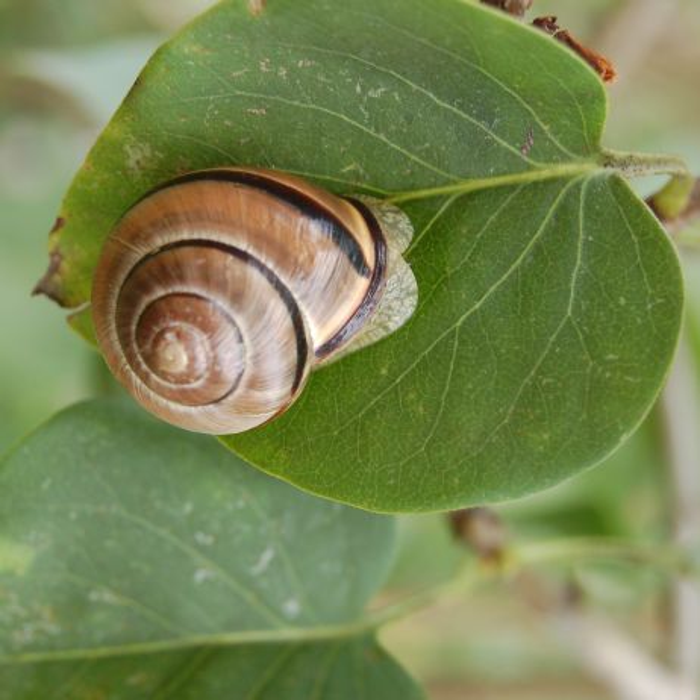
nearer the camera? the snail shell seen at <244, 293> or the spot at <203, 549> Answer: the snail shell seen at <244, 293>
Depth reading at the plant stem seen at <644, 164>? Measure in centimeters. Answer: 11.2 cm
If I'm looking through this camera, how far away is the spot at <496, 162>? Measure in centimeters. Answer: 11.3 cm
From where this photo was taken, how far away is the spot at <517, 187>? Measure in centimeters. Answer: 11.4 cm
